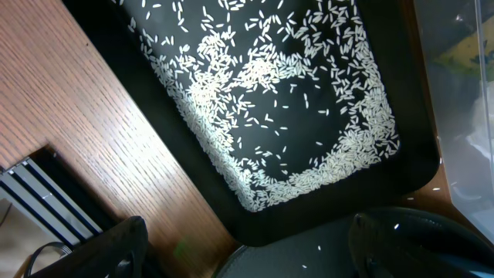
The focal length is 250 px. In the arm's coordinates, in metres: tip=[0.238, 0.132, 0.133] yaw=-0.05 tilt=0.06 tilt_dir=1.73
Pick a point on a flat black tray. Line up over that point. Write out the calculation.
Flat black tray: at (232, 225)
Spot straight below the gripper: (250, 117)
Offset right in the image ≈ -0.016 m
Offset up in the image ≈ -0.102 m
Image right, in the arm's axes = (cos(yaw), sin(yaw)) = (cos(-0.05), sin(-0.05)) = (0.999, -0.050)
Image up, in the arm's axes = (-sin(yaw), cos(yaw)) = (0.050, 0.999)
Move = offset right * image right + offset up * image up = -0.016 * (0.999, -0.050) + (-0.102) * (0.050, 0.999) = (-0.021, -0.101) m
Goal = tip + move = (0.238, 0.132) + (-0.021, -0.101) = (0.217, 0.031) m
Distance to move = sqrt((-0.021)^2 + (-0.101)^2) = 0.103 m
Lined up to begin with (within 0.02 m)? 0.103 >= 0.02, so no
